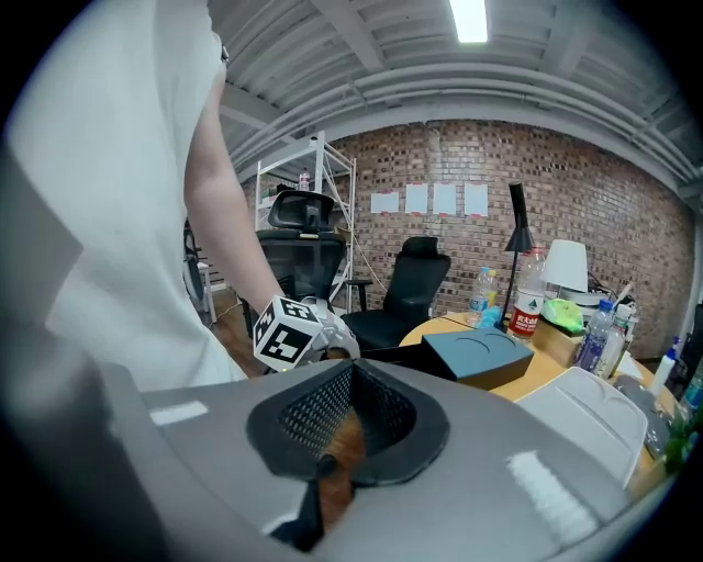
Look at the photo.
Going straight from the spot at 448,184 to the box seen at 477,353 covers 148.2 cm.
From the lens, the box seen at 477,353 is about 27.8 cm away.
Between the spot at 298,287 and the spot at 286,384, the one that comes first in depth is the spot at 286,384.
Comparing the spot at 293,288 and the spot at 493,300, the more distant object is the spot at 293,288.
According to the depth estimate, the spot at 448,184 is 122.2 cm from the camera.
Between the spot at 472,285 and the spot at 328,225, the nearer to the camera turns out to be the spot at 328,225.
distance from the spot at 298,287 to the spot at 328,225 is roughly 36.1 cm
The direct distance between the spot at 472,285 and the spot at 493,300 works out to 92.1 cm.
